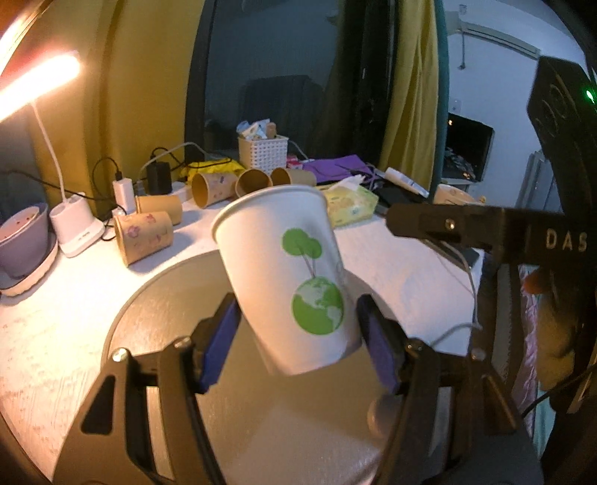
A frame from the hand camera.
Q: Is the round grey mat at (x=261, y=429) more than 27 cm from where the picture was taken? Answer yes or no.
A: No
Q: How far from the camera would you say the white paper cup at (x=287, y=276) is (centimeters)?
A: 9.6 cm, roughly.
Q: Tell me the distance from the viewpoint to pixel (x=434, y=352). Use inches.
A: Estimated at 2.6 in.
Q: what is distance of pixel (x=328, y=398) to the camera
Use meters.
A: I'd say 0.155 m.
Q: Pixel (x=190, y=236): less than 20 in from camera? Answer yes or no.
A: Yes
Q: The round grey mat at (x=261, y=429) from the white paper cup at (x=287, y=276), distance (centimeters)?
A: Looks like 13.3 cm.
